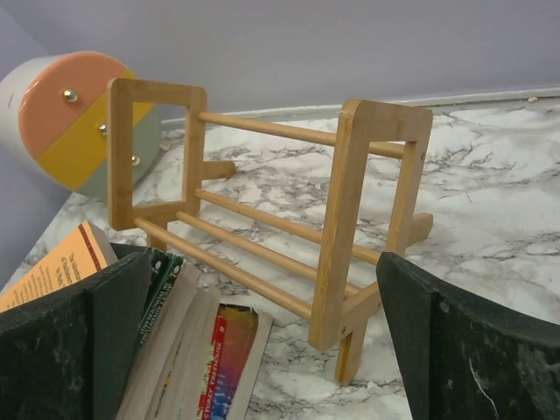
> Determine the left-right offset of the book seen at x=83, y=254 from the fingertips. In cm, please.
15.9cm to the left
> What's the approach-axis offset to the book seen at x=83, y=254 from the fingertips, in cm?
10.0cm
